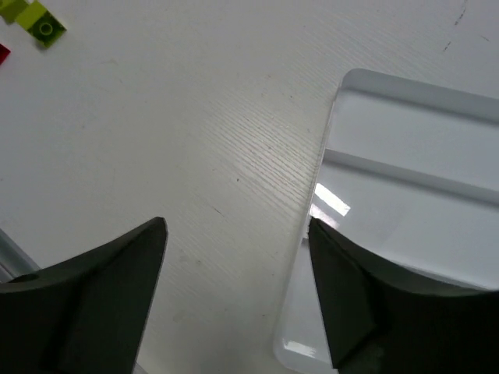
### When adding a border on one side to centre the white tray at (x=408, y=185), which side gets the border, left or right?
right

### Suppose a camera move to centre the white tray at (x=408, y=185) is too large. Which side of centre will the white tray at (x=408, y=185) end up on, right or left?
left

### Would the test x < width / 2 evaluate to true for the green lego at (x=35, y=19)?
yes

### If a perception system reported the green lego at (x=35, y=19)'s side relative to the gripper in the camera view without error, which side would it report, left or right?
left

